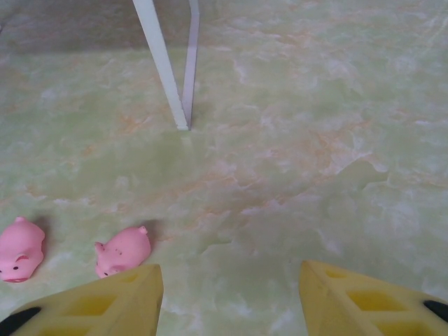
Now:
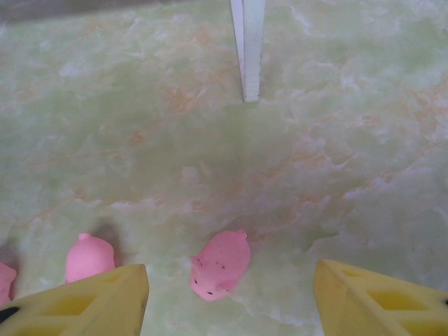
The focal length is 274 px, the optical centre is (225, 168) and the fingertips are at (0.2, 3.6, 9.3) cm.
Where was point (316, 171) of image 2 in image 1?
[223, 190]
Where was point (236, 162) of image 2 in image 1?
[161, 176]
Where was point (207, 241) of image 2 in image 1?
[117, 233]
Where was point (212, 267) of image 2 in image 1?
[112, 252]
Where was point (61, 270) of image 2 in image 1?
out of view
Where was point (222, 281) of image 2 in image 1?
[117, 264]
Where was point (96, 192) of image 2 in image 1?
[44, 189]
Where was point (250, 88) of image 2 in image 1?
[182, 119]
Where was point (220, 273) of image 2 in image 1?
[117, 257]
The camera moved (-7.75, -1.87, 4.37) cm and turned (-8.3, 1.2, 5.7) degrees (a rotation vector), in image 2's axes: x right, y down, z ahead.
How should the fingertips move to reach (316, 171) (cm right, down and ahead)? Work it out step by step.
In image 1: (223, 190)
Lens distortion: small
Corrected for the turn = (223, 190) rotated by (8.3, -1.2, -5.7) degrees = (217, 151)
Shift in x = 217 - 316 = -99 px
Pixels from centre = 217 - 225 = -8 px
Depth = (focal length * move right - pixels from centre * move ahead) / shift = (274 * (-7.75) - (-8) * 4.37) / (-99) = (-2123.5 - (-34.96)) / (-99) = -2088.54 / (-99) = 21.1 cm
Right of the camera = (x - centre x) * depth / focal length = (316 - 225) * 21.1 / 274 = 7.0 cm
Down from the camera = (y - centre y) * depth / focal length = (171 - 168) * 21.1 / 274 = 0.2 cm
From the fingertips = (right, down, depth) - fingertips = (7.0, 0.2, 21.1) - (0.2, 3.6, 9.3) = (6.8, -3.4, 11.8) cm
Between the fingers? no
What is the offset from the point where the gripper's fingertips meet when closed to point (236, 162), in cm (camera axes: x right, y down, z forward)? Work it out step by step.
In image 1: (161, 176)
Lens distortion: small
Corrected for the turn = (161, 176) rotated by (8.3, -1.2, -5.7) degrees = (154, 143)
Shift in x = 154 - 236 = -82 px
Pixels from centre = 154 - 225 = -71 px
Depth = (focal length * move right - pixels from centre * move ahead) / shift = (274 * (-7.75) - (-71) * 4.37) / (-82) = (-2123.5 - (-310.27)) / (-82) = -1813.23 / (-82) = 22.1 cm
Right of the camera = (x - centre x) * depth / focal length = (236 - 225) * 22.1 / 274 = 0.9 cm
Down from the camera = (y - centre y) * depth / focal length = (162 - 168) * 22.1 / 274 = -0.5 cm
From the fingertips = (right, down, depth) - fingertips = (0.9, -0.5, 22.1) - (0.2, 3.6, 9.3) = (0.7, -4.1, 12.8) cm
Between the fingers? no
